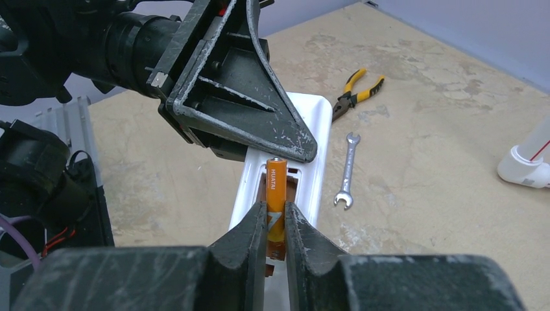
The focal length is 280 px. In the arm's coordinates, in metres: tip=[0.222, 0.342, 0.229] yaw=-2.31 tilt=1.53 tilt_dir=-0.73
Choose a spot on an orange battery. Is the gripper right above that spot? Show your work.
Orange battery: at (276, 188)
Where the gripper would land: (276, 209)
Error right in the picture ≈ 0.002 m
Error up in the picture ≈ 0.003 m
Picture right, in the arm's axes = (cos(yaw), sin(yaw)) = (cos(-2.31), sin(-2.31)) = (-0.674, -0.739)
Picture up, in the arm's axes = (-sin(yaw), cos(yaw)) = (0.739, -0.674)
Move = error right · picture right + error up · picture up = 0.002 · (-0.674, -0.739) + 0.003 · (0.739, -0.674) = (0.001, -0.004) m
Target = tip + move = (0.222, 0.342) + (0.001, -0.004) = (0.223, 0.338) m
Distance to move = √(0.001² + (-0.004)²) = 0.004 m
Lined up (within 0.02 m)? 0.004 < 0.02, so yes
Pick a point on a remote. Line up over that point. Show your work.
Remote: at (311, 124)
Where the gripper would land: (276, 209)
Error right in the picture ≈ 0.022 m
Error up in the picture ≈ 0.053 m
Picture right, in the arm's axes = (cos(yaw), sin(yaw)) = (cos(-2.31), sin(-2.31)) = (-0.674, -0.739)
Picture up, in the arm's axes = (-sin(yaw), cos(yaw)) = (0.739, -0.674)
Move = error right · picture right + error up · picture up = 0.022 · (-0.674, -0.739) + 0.053 · (0.739, -0.674) = (0.024, -0.052) m
Target = tip + move = (0.222, 0.342) + (0.024, -0.052) = (0.246, 0.290) m
Distance to move = √(0.024² + (-0.052)²) = 0.057 m
Lined up already (within 0.02 m)? 0.057 ≥ 0.02, so no
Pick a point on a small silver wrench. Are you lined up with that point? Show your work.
Small silver wrench: at (347, 172)
Where the gripper would land: (276, 209)
Error right in the picture ≈ 0.078 m
Error up in the picture ≈ 0.173 m
Picture right, in the arm's axes = (cos(yaw), sin(yaw)) = (cos(-2.31), sin(-2.31)) = (-0.674, -0.739)
Picture up, in the arm's axes = (-sin(yaw), cos(yaw)) = (0.739, -0.674)
Move = error right · picture right + error up · picture up = 0.078 · (-0.674, -0.739) + 0.173 · (0.739, -0.674) = (0.075, -0.174) m
Target = tip + move = (0.222, 0.342) + (0.075, -0.174) = (0.297, 0.168) m
Distance to move = √(0.075² + (-0.174)²) = 0.189 m
Lined up (within 0.02 m)? 0.189 ≥ 0.02, so no
